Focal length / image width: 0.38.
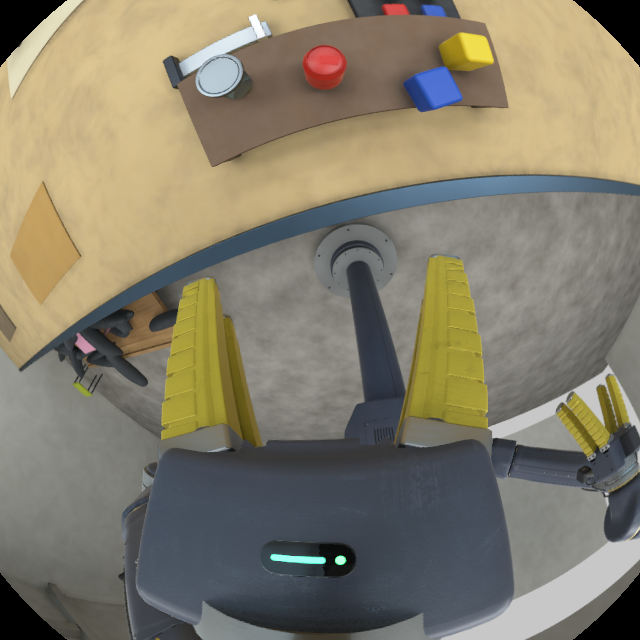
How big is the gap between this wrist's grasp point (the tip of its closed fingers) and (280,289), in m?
1.603

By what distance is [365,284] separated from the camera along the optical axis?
120.8 cm

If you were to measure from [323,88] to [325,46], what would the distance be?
3.46 inches

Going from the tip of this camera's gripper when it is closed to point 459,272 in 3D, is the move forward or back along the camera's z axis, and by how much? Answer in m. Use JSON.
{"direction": "back", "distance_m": 0.039}

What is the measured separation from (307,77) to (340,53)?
0.068m

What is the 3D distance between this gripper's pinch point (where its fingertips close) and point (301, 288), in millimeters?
1579

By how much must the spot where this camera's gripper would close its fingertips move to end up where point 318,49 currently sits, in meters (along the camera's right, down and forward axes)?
(-0.003, -0.337, 0.034)

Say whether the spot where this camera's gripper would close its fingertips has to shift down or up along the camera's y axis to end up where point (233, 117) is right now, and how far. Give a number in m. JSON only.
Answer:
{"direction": "up", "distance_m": 0.335}

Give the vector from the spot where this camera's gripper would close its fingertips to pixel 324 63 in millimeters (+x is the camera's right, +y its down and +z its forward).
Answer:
(4, -318, 49)

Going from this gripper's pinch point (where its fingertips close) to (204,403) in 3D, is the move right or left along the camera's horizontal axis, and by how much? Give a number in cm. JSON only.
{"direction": "left", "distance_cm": 3.8}

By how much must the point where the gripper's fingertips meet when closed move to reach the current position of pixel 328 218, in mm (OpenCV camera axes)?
(18, -211, 372)

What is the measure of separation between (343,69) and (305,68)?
0.051 meters

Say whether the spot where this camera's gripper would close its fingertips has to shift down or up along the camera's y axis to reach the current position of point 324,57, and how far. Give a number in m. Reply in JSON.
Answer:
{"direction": "up", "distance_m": 0.325}

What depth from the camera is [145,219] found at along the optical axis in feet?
1.658

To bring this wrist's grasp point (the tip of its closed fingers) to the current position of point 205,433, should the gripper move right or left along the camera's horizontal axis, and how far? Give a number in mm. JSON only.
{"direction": "left", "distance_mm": 33}

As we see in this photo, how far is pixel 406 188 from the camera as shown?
46.4 centimetres

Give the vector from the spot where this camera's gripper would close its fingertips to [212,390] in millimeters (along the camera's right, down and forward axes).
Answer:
(-37, 40, -73)

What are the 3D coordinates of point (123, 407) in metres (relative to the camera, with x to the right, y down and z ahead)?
(-3.622, 1.613, 3.313)

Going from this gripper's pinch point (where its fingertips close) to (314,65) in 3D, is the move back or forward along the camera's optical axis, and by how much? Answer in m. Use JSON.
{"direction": "forward", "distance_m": 0.052}

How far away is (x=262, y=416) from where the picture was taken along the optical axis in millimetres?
2987
